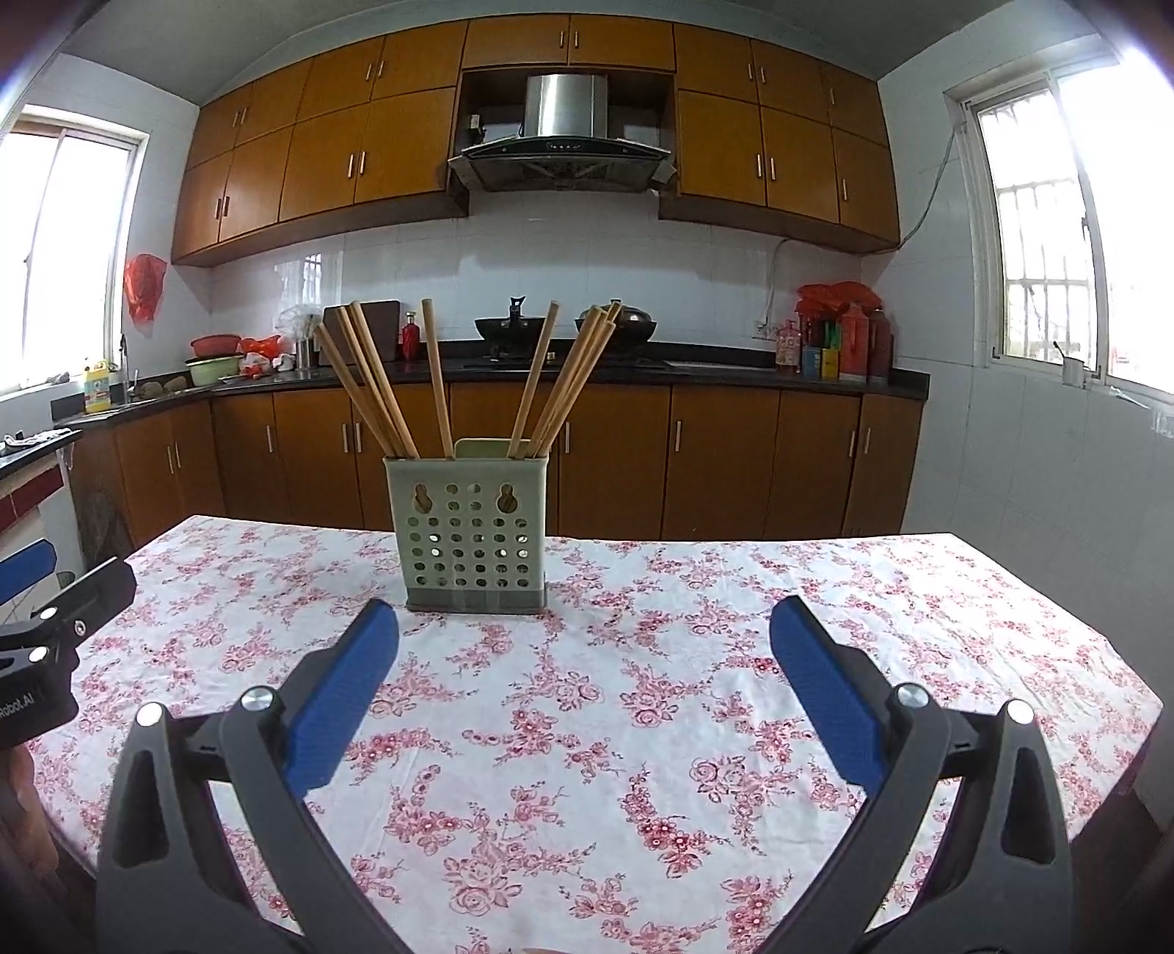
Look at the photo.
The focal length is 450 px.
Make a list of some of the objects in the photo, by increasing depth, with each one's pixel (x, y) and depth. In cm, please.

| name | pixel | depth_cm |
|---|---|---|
| wooden chopstick | [602, 331] | 28.8 |
| wooden chopstick | [377, 401] | 30.3 |
| wooden chopstick | [369, 415] | 30.7 |
| green plastic utensil holder | [469, 528] | 35.3 |
| stainless steel range hood | [563, 143] | 131.0 |
| black wok | [515, 332] | 156.7 |
| red bottle | [854, 323] | 159.4 |
| black wok | [634, 326] | 159.7 |
| red bottle | [881, 349] | 165.2 |
| red plastic bag | [849, 293] | 172.6 |
| red plastic bag | [269, 348] | 177.3 |
| red plastic bag | [823, 295] | 177.6 |
| red plastic bag | [806, 307] | 183.9 |
| red bottle | [410, 340] | 184.4 |

